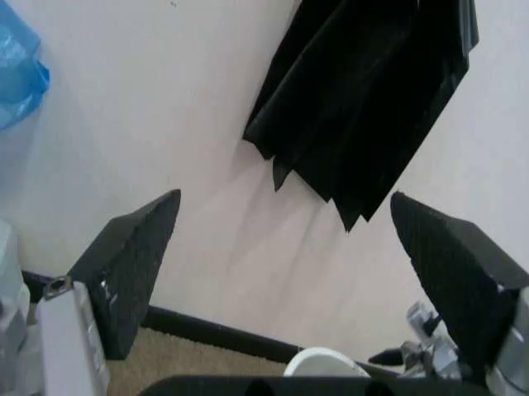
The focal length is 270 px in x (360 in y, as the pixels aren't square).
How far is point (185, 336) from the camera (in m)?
0.66
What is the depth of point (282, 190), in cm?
55.3
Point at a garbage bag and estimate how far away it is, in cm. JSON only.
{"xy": [364, 74], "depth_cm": 41.4}
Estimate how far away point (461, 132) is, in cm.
55.5
